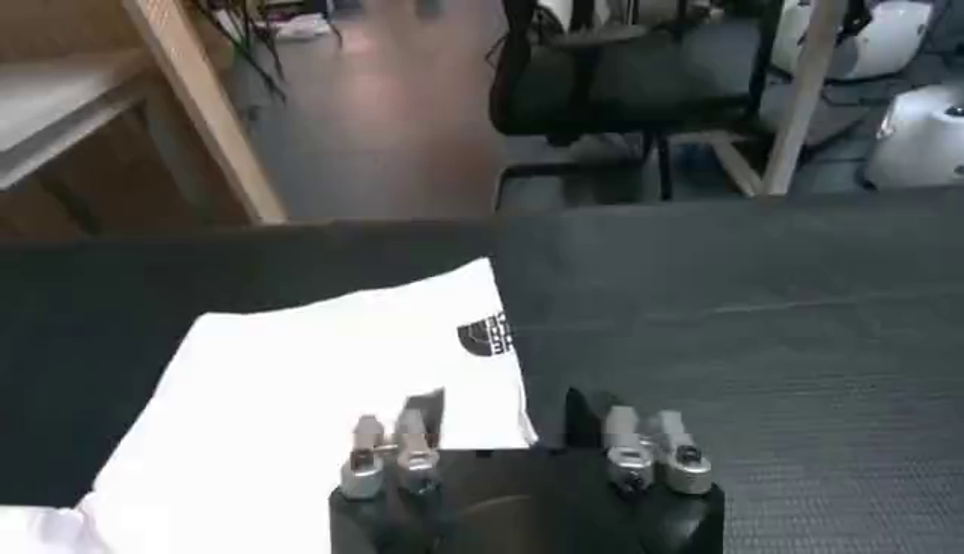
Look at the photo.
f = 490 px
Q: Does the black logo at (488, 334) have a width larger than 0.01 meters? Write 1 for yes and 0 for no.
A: 1
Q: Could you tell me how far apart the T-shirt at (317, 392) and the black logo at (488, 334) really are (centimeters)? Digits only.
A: 9.1
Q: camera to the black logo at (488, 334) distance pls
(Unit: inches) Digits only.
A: 10.1
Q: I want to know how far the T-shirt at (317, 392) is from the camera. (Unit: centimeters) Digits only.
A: 24.5
